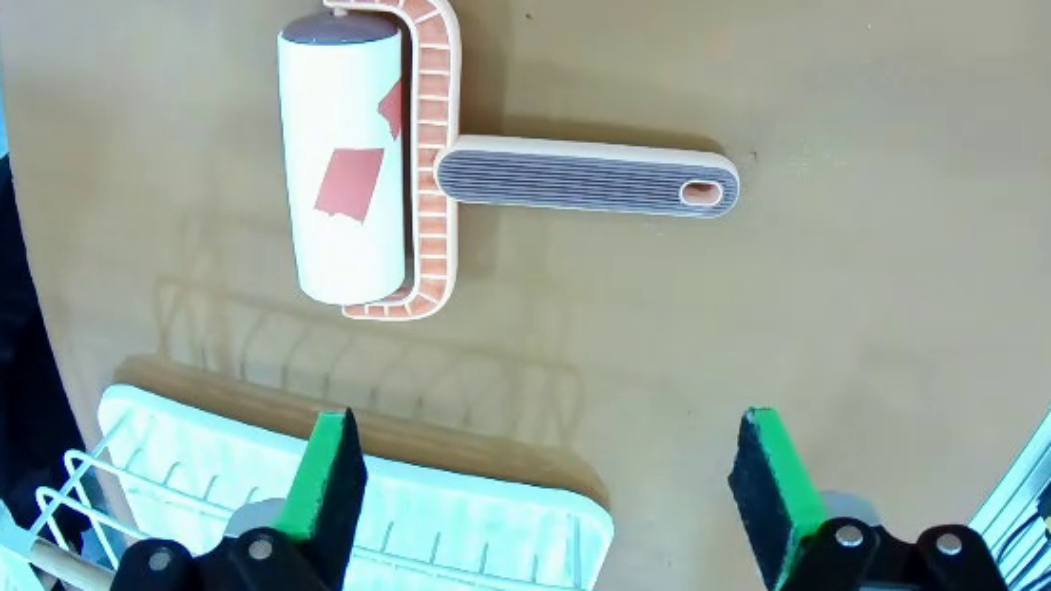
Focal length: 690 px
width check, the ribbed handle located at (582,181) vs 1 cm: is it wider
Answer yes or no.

Yes

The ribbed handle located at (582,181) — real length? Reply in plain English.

11.1 cm, roughly.

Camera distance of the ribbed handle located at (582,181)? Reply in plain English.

Close to 24.9 cm.

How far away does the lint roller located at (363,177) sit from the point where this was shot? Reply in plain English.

Close to 23.5 cm.

